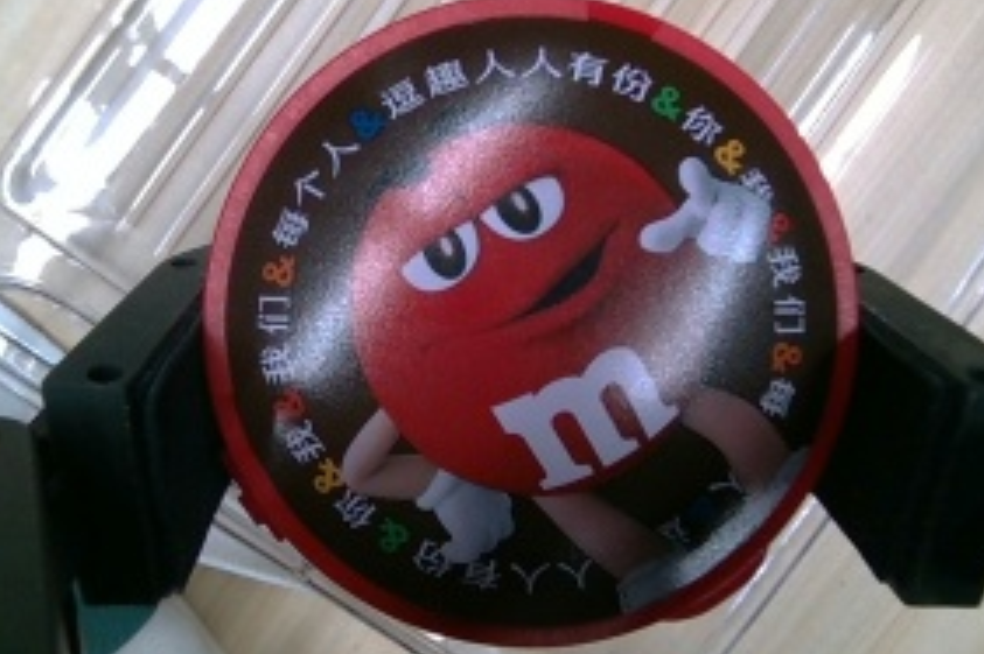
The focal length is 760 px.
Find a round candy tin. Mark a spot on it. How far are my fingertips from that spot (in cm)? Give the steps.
Where the fingertips would meet: at (526, 307), depth ≈ 11.2 cm
Round candy tin: at (534, 278), depth ≈ 7.3 cm
Ahead = object depth − fingertip depth = 7.3 − 11.2 = -3.9 cm
Right of the fingertips ≈ -0.3 cm
Down from the fingertips ≈ -0.4 cm
Straight-line distance = √(ahead² + right² + down²) = √((-3.9)² + (-0.3)² + (-0.4)²) = 3.9 cm
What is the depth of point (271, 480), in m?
0.076
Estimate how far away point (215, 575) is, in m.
0.182
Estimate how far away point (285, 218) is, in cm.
7.4
